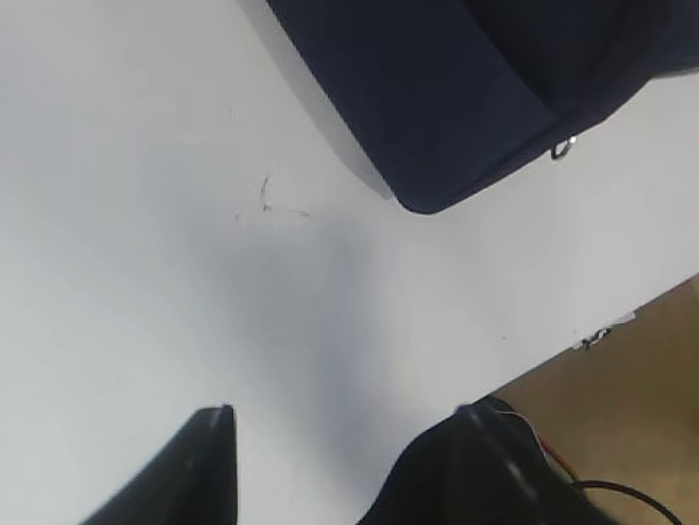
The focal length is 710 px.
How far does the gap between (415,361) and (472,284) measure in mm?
58

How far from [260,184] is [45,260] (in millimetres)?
117

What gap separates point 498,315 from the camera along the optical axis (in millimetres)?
428

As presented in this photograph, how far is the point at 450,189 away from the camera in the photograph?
351 millimetres

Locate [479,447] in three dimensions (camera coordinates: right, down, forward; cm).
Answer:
(1.8, 2.6, 10.1)

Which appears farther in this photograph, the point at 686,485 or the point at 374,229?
the point at 686,485

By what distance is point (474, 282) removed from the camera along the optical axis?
42.5 cm

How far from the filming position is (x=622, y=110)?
464mm

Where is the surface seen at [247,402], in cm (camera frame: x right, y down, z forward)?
(-5.5, 7.5, 38.0)

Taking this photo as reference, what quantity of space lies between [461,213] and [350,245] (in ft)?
0.238

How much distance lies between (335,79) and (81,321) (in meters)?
0.181

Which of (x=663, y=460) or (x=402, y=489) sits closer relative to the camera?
(x=402, y=489)

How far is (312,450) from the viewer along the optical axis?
1.275 feet

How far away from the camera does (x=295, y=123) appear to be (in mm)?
400

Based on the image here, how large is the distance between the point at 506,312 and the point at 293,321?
131 mm

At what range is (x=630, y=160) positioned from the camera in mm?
463

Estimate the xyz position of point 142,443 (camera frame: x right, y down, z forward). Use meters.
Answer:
(-0.106, 0.092, 0.363)

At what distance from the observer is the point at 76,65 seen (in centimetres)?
36.9

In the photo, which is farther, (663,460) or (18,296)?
(663,460)

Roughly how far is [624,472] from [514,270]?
40.64 inches

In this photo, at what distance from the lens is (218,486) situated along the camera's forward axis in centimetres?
10.0
